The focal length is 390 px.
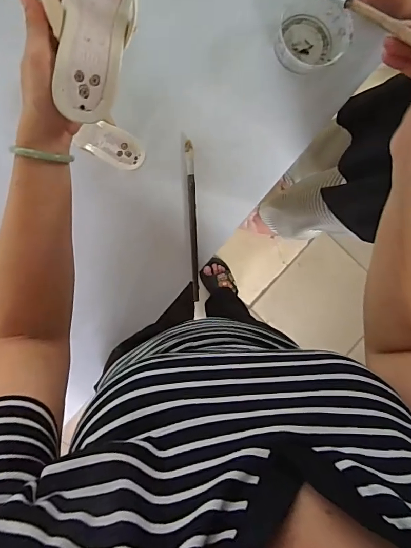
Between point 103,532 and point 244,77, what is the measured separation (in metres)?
0.664

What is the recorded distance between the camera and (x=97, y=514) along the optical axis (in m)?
0.234

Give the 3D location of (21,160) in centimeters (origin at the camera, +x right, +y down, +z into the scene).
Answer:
(-17.2, -10.8, 34.3)

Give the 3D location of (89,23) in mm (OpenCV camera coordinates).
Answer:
(-106, -229, 319)

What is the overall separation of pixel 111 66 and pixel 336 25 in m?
0.465

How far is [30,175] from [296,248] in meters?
1.167

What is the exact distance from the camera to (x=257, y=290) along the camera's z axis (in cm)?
149.3

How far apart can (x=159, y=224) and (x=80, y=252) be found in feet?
0.453

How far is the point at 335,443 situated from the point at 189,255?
0.438m

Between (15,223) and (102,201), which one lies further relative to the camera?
(102,201)

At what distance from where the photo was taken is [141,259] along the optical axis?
0.666 m

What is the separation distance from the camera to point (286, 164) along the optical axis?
655 millimetres

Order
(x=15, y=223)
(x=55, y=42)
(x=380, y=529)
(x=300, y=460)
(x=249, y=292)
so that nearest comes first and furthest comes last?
(x=380, y=529) < (x=300, y=460) < (x=55, y=42) < (x=15, y=223) < (x=249, y=292)

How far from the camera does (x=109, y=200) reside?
0.630 metres

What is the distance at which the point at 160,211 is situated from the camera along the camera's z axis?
648 mm

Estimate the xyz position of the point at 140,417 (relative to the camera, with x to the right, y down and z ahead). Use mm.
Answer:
(-48, 100, 295)

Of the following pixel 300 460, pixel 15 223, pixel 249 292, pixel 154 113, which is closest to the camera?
pixel 300 460

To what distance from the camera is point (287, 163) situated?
0.656 m

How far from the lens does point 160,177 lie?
2.065 feet

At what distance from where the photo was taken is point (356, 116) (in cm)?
61.4

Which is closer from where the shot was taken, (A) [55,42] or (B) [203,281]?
(A) [55,42]

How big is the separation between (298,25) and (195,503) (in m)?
0.694

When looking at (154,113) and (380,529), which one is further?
(154,113)
